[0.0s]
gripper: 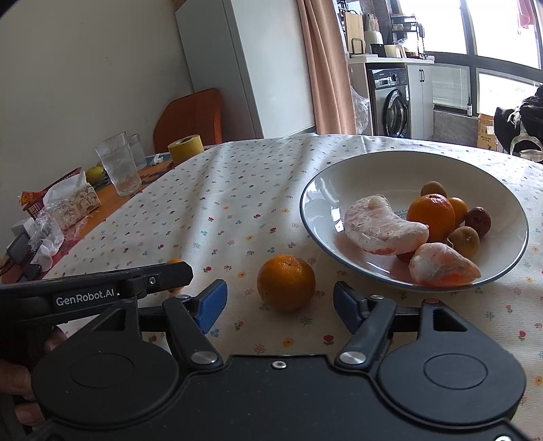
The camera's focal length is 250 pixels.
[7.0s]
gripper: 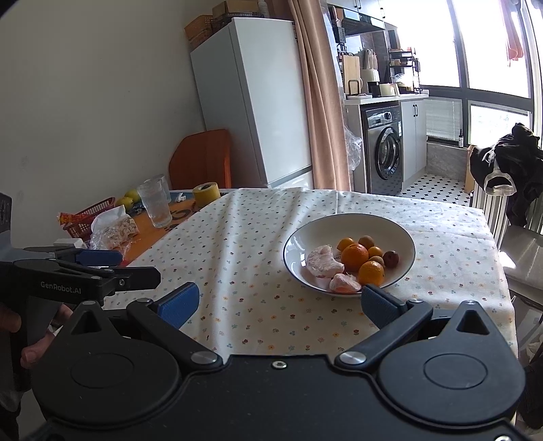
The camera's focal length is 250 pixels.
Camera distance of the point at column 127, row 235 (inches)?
24.2

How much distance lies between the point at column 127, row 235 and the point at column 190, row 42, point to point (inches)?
49.8

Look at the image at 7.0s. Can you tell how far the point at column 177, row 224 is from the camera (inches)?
25.8

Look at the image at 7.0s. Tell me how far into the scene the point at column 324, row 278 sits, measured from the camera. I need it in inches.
13.4

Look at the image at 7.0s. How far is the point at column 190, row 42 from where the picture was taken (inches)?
46.1

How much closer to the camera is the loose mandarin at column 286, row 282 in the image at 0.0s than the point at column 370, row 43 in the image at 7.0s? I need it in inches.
80.5

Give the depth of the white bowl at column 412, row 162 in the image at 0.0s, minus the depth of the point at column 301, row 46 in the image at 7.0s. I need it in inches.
-33.3

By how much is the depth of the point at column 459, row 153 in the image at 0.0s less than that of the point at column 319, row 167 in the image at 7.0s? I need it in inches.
42.3

